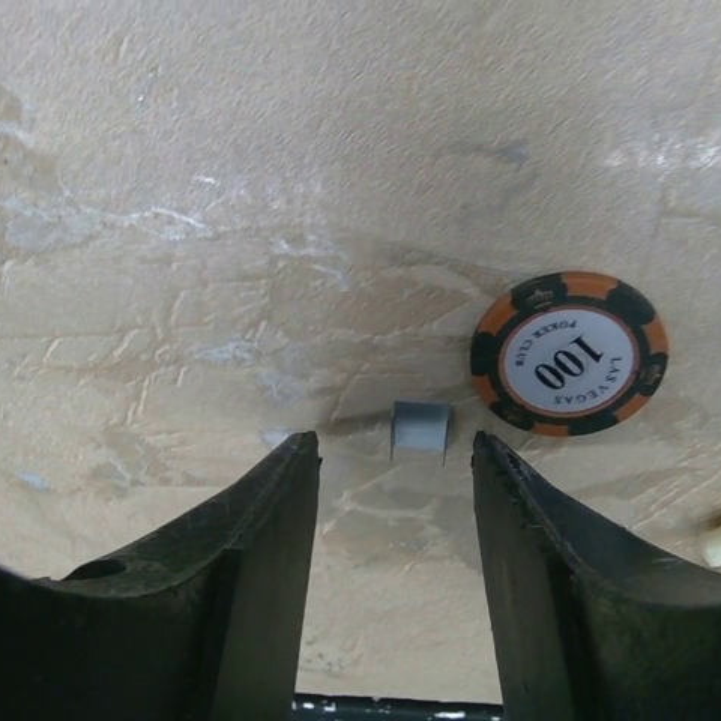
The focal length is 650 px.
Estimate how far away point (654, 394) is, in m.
0.137
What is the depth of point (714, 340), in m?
0.130
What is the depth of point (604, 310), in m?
0.127
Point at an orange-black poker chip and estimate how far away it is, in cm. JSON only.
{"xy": [571, 346], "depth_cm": 13.2}
